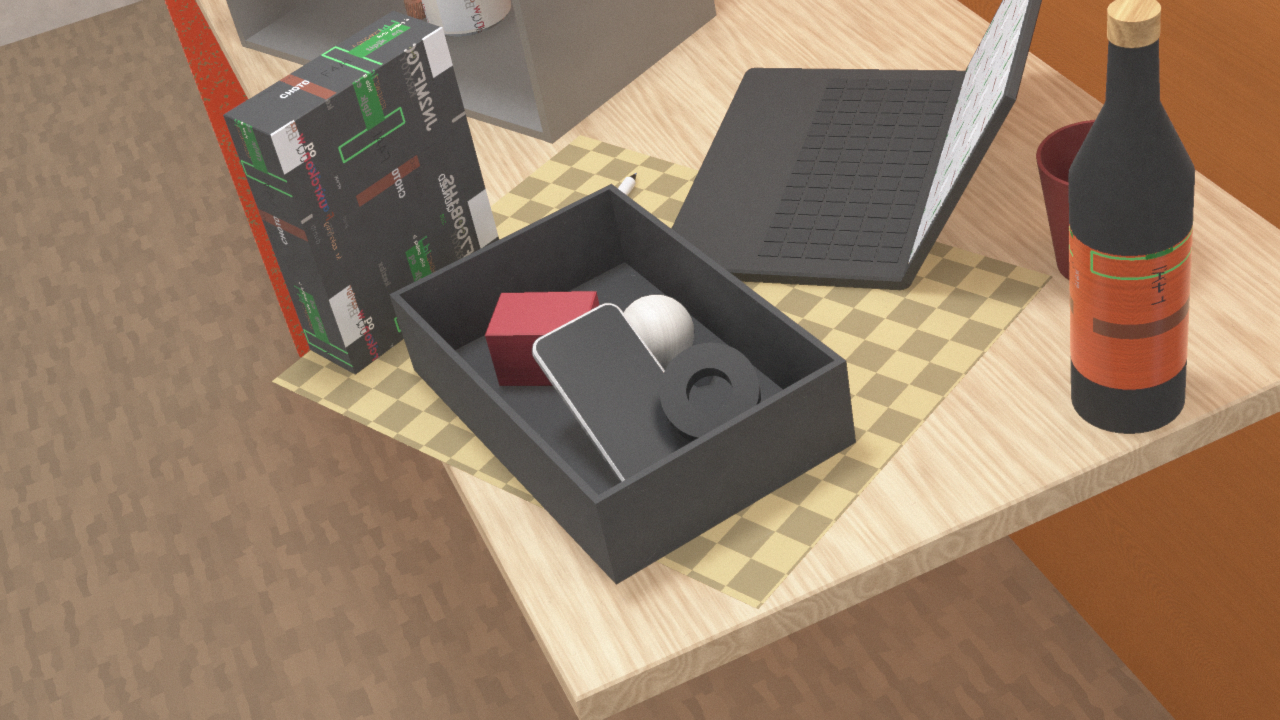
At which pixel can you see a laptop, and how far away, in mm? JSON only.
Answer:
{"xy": [851, 164], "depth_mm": 1443}

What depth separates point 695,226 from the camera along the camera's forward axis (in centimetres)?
141.4

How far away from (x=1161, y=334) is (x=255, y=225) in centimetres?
193.8

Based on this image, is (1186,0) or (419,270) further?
(1186,0)

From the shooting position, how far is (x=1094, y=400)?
116.3 cm

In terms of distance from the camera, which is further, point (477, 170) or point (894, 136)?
point (894, 136)

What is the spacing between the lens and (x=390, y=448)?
2737 millimetres

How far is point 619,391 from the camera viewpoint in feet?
3.969

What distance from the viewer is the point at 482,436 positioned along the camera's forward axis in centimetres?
126.0

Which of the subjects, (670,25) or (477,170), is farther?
(670,25)

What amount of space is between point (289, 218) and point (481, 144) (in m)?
0.350

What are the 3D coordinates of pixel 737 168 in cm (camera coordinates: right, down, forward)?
(8.3, -16.2, 146.9)

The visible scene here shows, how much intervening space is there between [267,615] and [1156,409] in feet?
5.383

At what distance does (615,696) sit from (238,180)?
1830 mm

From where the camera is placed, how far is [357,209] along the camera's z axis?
1299 mm

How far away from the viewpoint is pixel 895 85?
5.008ft

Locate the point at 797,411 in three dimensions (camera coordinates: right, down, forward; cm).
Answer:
(10.5, 3.4, 115.4)

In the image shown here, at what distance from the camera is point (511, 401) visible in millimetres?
1296
